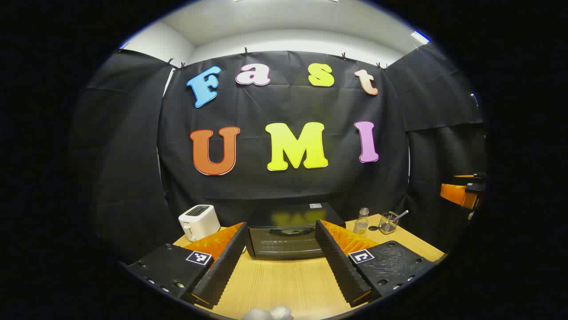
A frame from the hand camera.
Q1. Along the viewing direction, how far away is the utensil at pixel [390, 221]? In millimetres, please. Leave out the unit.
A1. 435

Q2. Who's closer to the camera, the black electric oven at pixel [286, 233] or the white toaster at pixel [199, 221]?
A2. black electric oven

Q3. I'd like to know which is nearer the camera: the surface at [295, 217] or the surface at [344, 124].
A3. surface at [295, 217]

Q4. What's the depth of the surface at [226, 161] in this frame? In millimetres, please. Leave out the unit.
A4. 708

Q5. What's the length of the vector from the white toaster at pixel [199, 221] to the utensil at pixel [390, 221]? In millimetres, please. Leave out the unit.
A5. 820

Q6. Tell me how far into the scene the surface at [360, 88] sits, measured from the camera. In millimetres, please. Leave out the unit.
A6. 752

